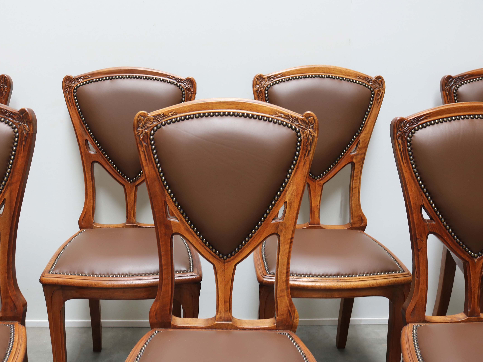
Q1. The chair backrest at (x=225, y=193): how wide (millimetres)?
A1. 331 mm

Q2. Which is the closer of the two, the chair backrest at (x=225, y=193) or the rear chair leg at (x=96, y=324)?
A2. the chair backrest

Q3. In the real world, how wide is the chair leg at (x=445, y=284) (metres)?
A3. 0.046 m

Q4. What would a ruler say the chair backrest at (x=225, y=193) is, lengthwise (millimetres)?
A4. 491 mm

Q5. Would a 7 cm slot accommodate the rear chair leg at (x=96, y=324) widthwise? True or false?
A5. true

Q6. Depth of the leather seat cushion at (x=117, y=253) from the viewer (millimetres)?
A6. 1423 mm

